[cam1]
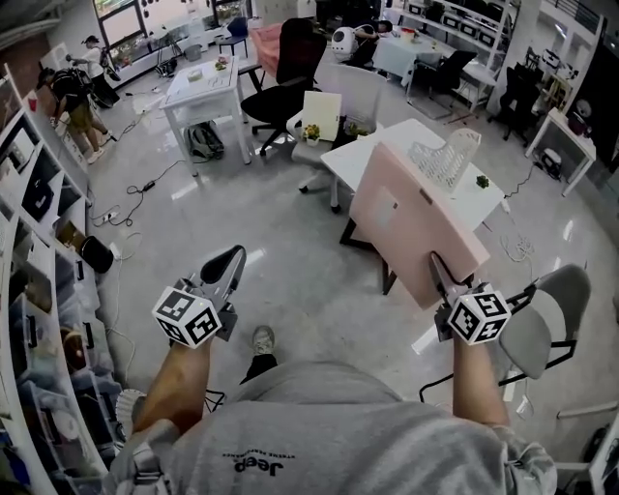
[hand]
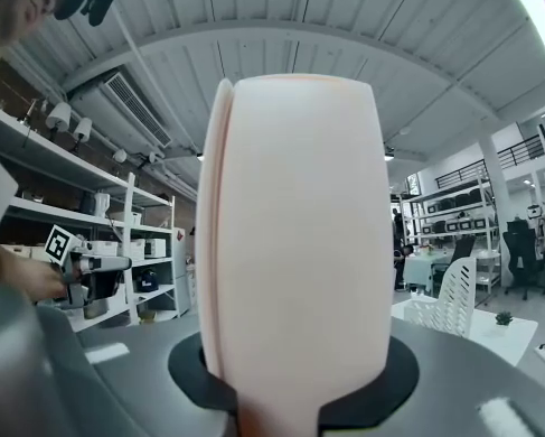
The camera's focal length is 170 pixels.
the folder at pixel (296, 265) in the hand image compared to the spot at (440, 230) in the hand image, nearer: The folder at pixel (296, 265) in the hand image
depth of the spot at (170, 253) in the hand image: 2.56m
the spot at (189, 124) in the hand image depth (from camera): 2.26m
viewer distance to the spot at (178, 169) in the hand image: 3.69m
